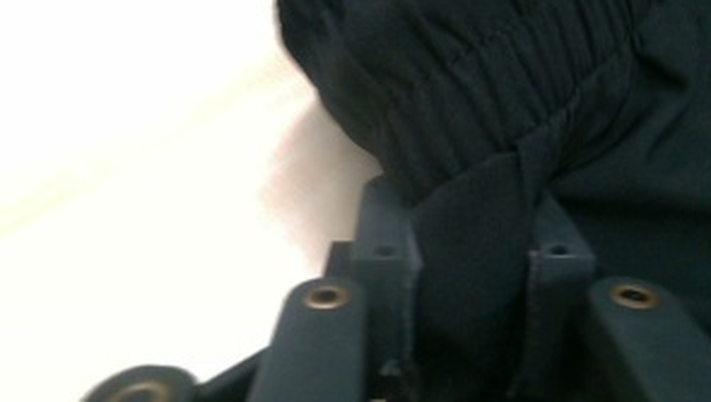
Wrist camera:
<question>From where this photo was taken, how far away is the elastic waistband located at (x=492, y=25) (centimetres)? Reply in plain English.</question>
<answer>Measured from the camera, the elastic waistband located at (x=492, y=25) is 8.3 cm away.</answer>
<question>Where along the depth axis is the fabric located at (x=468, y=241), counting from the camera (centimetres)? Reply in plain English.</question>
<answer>Relative to the camera, the fabric located at (x=468, y=241) sits at a depth of 7.9 cm.</answer>
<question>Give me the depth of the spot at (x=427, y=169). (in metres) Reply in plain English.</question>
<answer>From the lens, the spot at (x=427, y=169) is about 0.084 m away.</answer>
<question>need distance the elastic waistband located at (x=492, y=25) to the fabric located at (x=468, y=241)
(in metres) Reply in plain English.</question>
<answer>The actual distance between the elastic waistband located at (x=492, y=25) and the fabric located at (x=468, y=241) is close to 0.036 m.</answer>
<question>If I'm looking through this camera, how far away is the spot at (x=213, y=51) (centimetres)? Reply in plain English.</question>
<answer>The spot at (x=213, y=51) lies at roughly 14.9 cm from the camera.</answer>
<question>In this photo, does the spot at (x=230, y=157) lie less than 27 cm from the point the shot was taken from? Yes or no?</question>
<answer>yes</answer>
